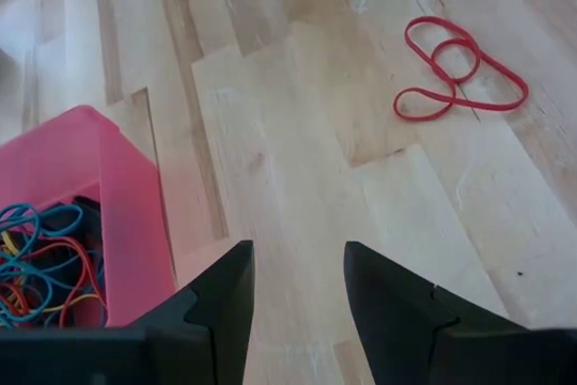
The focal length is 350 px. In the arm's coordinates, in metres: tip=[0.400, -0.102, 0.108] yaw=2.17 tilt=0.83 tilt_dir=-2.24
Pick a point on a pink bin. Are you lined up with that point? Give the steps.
Pink bin: pixel (64, 160)
Where the gripper would land, going straight down: (342, 299)
Gap right in the picture ≈ -0.188 m
Gap up in the picture ≈ 0.102 m
Picture right, in the arm's axes = (cos(yaw), sin(yaw)) = (cos(2.17), sin(2.17)) = (-0.564, 0.826)
Picture up, in the arm's axes = (-sin(yaw), cos(yaw)) = (-0.826, -0.564)
Move = gap right * picture right + gap up * picture up = -0.188 * (-0.564, 0.826) + 0.102 * (-0.826, -0.564) = (0.022, -0.213) m
Goal = tip + move = (0.400, -0.102) + (0.022, -0.213) = (0.422, -0.315) m
Length of the move = sqrt(0.022^2 + (-0.213)^2) = 0.214 m
Lined up (within 0.02 m)? 0.214 >= 0.02, so no
